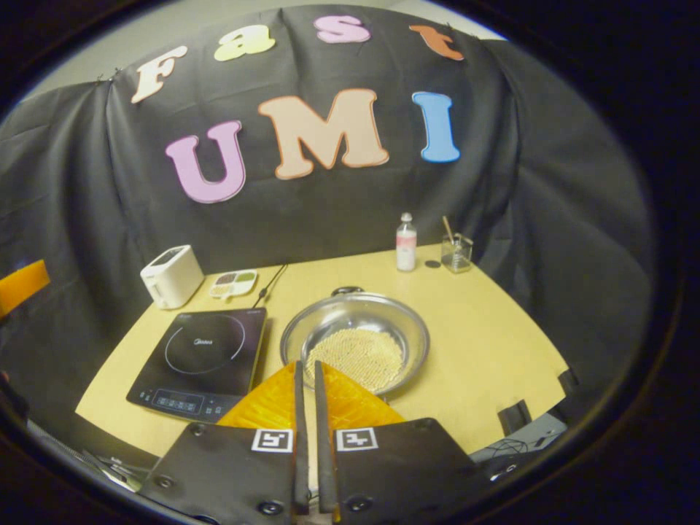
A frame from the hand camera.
Prompt: Tell me the distance from the camera to the pink label at pixel (405, 244). Give it in millimeters. Reply in plain English.
Response: Looks like 694 millimetres.

Prompt: Order point (364, 246) and the shallow round stainless-steel pot at pixel (355, 342) by distance to the camera: which is closest? Reply in plain English.
Response: The shallow round stainless-steel pot at pixel (355, 342) is closer to the camera.

Prompt: Please tell me the depth of the light wooden tabletop at pixel (478, 350) as seen from the camera. Give it in millimeters. Reply in plain English.
Response: It's about 409 millimetres away.

Prompt: How far into the scene is point (459, 144), counting from the camera, in millimeters? Reply in plain English.
Response: I'd say 679 millimetres.

